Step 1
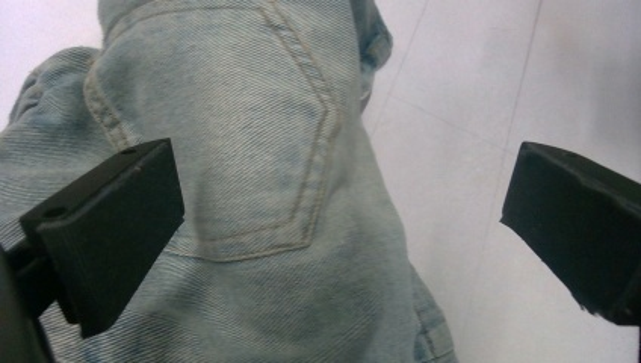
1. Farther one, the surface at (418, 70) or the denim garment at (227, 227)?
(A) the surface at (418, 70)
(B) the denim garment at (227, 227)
A
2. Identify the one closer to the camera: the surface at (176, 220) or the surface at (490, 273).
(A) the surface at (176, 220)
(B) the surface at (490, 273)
A
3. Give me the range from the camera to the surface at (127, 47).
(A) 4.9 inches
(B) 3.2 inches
A
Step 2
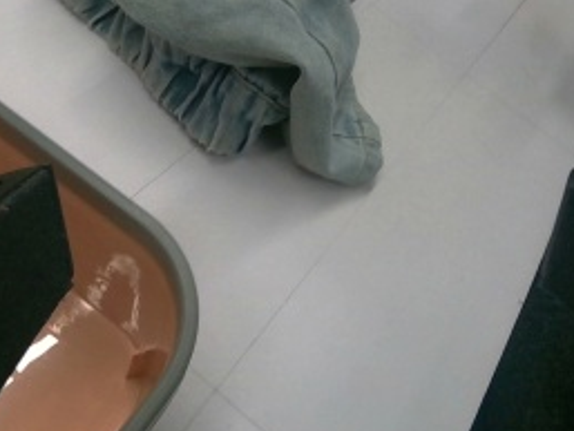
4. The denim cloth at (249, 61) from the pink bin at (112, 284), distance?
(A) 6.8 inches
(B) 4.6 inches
B
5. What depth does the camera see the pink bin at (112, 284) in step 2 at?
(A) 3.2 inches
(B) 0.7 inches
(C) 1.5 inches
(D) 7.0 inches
D
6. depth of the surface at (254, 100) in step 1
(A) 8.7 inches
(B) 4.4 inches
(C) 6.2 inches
B
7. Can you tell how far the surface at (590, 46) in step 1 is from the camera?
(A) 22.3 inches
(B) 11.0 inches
B
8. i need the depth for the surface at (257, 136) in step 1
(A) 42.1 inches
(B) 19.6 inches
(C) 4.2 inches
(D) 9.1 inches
C
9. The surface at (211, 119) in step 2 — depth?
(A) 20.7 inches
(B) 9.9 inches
B
